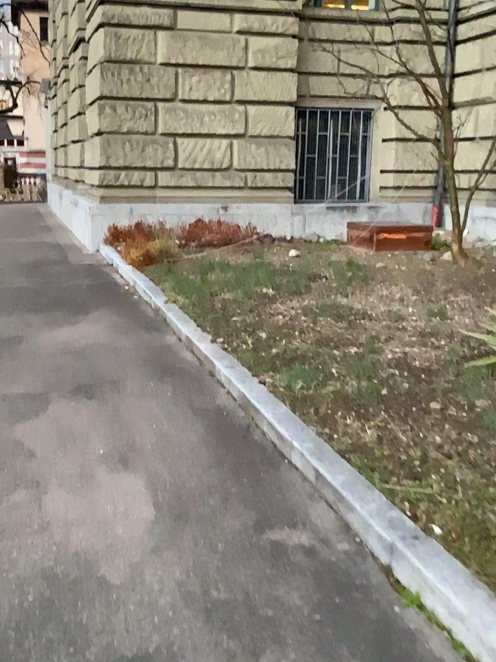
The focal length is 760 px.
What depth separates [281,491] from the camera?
3379 millimetres

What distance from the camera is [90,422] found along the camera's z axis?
13.5 ft

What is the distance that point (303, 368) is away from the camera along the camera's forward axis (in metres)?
4.75

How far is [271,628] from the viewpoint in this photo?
243 centimetres

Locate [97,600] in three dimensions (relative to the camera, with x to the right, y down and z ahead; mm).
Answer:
(-494, 880, 2538)

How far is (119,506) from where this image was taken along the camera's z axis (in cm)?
320

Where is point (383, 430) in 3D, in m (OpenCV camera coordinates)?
(0.66, 0.49, 3.84)

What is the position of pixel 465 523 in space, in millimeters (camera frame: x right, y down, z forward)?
(818, 723, 2969)

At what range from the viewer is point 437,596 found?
8.09 feet

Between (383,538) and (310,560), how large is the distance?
27cm

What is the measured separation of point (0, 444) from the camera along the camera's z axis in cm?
380

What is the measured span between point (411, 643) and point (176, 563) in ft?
2.75

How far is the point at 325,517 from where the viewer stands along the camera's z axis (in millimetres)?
3149

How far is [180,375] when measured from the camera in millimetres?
4962
